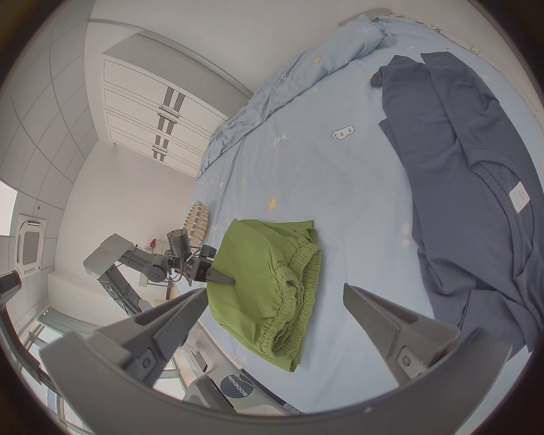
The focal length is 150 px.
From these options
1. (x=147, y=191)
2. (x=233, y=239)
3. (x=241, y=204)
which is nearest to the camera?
(x=233, y=239)

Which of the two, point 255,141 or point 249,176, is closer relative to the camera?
point 249,176

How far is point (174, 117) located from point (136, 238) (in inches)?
101.75

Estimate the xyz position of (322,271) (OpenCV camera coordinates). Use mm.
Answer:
(83, 86, 221)

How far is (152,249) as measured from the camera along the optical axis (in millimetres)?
2584

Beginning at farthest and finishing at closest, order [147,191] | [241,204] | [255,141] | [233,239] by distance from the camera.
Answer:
[147,191] → [255,141] → [241,204] → [233,239]

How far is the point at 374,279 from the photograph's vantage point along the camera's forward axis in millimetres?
164

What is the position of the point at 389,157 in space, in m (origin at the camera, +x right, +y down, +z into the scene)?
(0.196, -0.100, 0.191)

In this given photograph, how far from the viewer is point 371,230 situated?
188 mm

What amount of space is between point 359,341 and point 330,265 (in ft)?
0.397

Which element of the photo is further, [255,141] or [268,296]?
[255,141]

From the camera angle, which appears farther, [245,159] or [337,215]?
[245,159]

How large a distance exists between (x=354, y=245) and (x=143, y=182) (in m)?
3.172

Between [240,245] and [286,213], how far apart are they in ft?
0.402

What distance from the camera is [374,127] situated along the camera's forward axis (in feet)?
0.723

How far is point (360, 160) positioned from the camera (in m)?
0.230

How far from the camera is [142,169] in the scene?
2008mm

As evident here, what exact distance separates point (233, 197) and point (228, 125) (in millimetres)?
631

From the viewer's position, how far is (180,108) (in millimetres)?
1080

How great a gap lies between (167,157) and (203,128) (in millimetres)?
1033

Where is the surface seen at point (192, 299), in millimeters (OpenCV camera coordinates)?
(-46, 47, 73)

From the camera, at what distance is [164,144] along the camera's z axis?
1.592 metres

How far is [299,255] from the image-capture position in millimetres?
222
